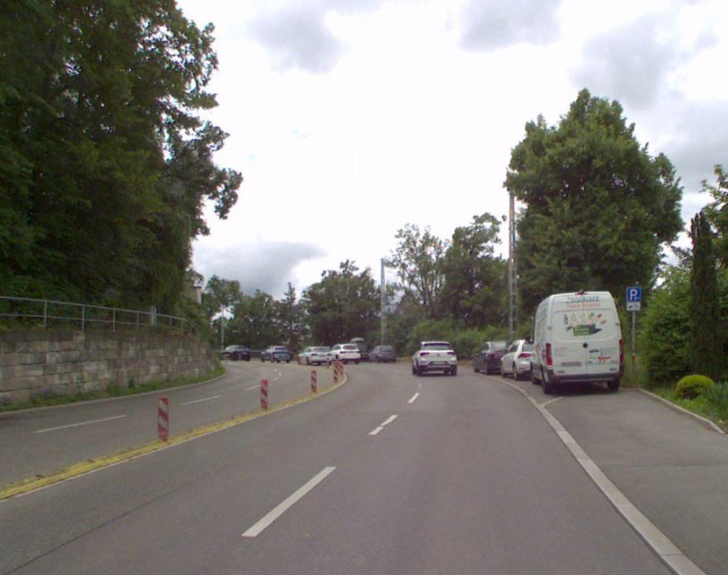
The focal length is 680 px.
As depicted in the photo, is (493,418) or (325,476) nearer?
(325,476)

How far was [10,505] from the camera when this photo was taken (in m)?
6.56

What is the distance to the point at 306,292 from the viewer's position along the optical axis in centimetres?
7192

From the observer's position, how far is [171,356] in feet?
91.4

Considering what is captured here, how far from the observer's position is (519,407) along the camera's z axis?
49.7 feet

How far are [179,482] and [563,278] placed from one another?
89.6ft

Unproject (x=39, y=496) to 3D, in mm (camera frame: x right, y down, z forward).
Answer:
(-3216, 2090, 6926)

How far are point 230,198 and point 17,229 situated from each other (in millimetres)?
13726

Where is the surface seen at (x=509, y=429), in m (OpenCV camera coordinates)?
(2.51, 2.39, 11.25)

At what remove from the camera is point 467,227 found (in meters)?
52.4

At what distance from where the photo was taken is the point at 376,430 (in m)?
11.5

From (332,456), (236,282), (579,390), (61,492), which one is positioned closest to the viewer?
(61,492)

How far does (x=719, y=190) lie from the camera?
57.4 ft

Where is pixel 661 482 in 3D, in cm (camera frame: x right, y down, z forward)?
(306, 197, 662)

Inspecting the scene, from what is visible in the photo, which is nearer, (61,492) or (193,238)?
(61,492)

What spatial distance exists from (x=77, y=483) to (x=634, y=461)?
20.9 feet

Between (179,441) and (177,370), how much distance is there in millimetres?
18230

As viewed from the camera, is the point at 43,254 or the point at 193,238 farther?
the point at 193,238

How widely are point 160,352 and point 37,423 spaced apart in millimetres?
12041

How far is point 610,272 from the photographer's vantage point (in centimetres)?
3419

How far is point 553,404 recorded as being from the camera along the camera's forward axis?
587 inches

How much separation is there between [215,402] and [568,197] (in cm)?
2220

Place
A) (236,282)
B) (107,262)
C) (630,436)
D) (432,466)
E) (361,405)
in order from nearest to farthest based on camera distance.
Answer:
1. (432,466)
2. (630,436)
3. (361,405)
4. (107,262)
5. (236,282)
